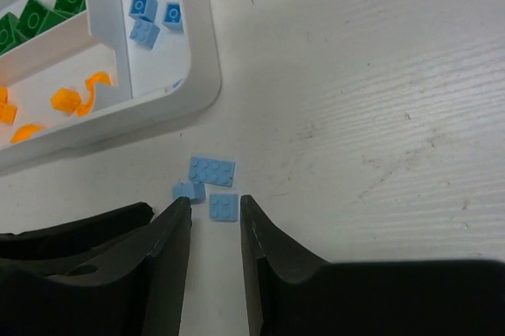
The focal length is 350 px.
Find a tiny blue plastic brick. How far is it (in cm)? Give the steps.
Location: (171, 20)
Endpoints: (172, 3), (172, 30)
Size in pixels = 30 - 3 = 27 px
Actual size ≈ 1.8 cm
Depth = focal length * actual size / size in pixels = 350 * 1.8 / 27 = 23.3 cm
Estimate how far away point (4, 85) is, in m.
0.316
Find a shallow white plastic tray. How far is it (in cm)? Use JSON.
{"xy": [156, 94], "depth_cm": 19.7}
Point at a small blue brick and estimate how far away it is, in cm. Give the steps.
Location: (224, 204)
Endpoints: (224, 194), (224, 221)
Size in pixels = 221 - 194 = 27 px
Actual size ≈ 1.6 cm
Depth = focal length * actual size / size in pixels = 350 * 1.6 / 27 = 20.7 cm
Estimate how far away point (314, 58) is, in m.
0.206
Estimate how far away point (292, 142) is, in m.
0.207
